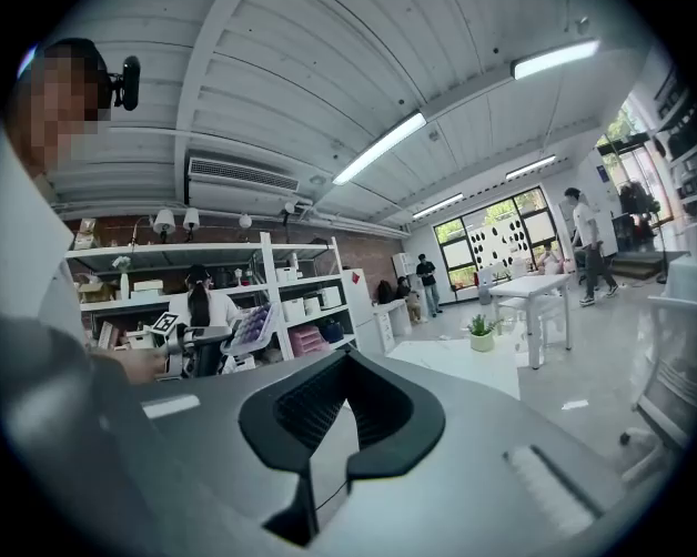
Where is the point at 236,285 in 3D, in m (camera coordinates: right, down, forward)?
(-1.094, 0.078, 1.481)

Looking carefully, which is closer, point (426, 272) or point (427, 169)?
point (427, 169)

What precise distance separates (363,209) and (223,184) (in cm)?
278.1

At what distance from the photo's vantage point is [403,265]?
180.52 inches

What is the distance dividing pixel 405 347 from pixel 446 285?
470.2 centimetres

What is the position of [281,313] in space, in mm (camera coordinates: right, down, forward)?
(-678, 357, 1624)

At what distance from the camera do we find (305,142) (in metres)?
1.541

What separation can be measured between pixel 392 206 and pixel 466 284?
11.088ft

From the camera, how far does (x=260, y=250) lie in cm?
166.0

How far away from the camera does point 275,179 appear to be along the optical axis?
5.629 ft

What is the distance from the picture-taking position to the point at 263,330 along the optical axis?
269 millimetres

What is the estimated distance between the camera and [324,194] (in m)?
2.390

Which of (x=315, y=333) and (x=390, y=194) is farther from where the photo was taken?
(x=390, y=194)

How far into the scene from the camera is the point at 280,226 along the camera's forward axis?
99.94 inches

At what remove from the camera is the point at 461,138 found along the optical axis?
5.615 ft

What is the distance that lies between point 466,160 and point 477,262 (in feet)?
10.468

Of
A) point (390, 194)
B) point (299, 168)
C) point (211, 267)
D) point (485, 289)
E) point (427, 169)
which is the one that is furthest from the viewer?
point (485, 289)

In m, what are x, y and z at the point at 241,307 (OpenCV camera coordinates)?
(-1.321, 0.372, 1.870)

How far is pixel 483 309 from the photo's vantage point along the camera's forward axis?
3.271 m

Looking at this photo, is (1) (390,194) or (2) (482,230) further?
(2) (482,230)

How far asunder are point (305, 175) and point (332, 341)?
2275mm

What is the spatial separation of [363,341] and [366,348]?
0.455 feet

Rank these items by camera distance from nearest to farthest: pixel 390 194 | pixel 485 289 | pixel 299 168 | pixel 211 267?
1. pixel 211 267
2. pixel 299 168
3. pixel 390 194
4. pixel 485 289
